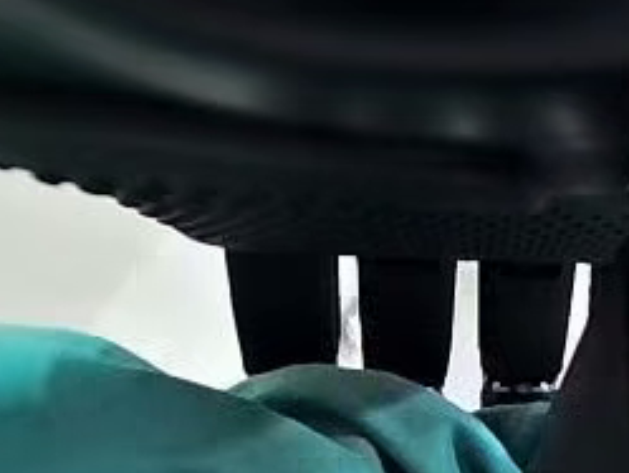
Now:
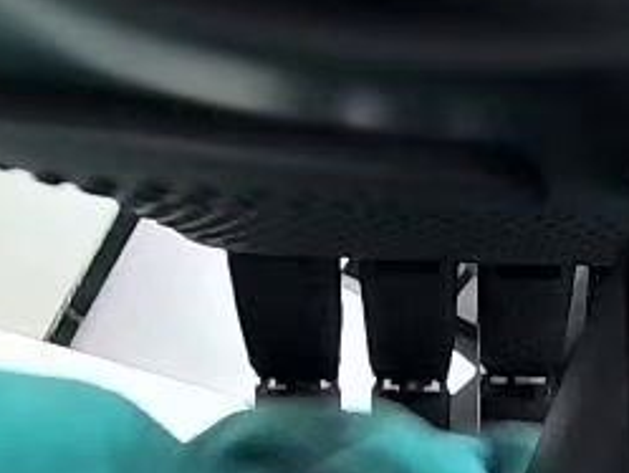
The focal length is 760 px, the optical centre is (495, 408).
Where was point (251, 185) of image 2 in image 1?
on the gripper
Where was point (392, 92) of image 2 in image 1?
on the gripper
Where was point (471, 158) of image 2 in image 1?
on the gripper
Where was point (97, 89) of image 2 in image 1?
on the gripper
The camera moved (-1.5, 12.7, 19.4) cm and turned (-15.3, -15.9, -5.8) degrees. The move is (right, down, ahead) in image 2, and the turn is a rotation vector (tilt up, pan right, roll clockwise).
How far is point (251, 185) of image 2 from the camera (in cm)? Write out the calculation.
In image 1: it moves with the camera, so can't triangulate
Estimated depth ≈ 7.5 cm
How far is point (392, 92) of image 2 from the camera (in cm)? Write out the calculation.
In image 1: it moves with the camera, so can't triangulate
Estimated depth ≈ 6.3 cm
